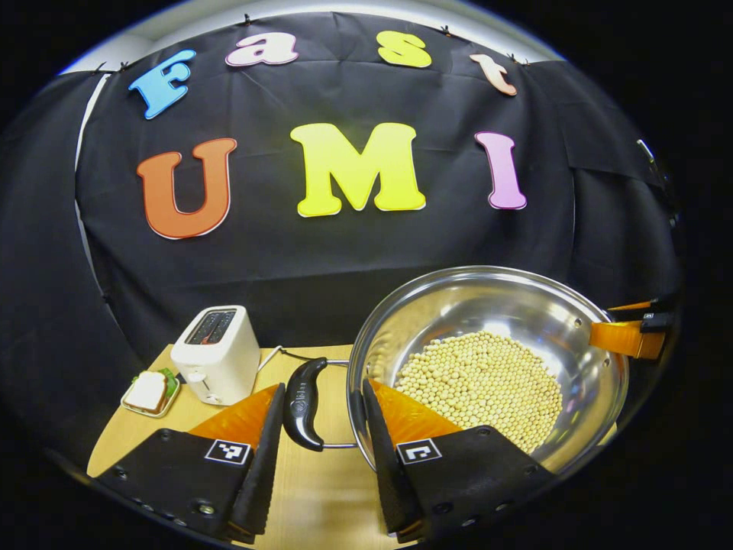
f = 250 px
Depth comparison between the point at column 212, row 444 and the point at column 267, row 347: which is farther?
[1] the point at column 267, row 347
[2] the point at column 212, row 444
1
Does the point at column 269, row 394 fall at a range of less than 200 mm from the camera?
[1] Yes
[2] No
1
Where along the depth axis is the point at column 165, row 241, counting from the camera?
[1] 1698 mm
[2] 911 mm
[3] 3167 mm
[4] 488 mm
4
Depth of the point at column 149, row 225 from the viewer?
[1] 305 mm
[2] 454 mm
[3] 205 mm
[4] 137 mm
2
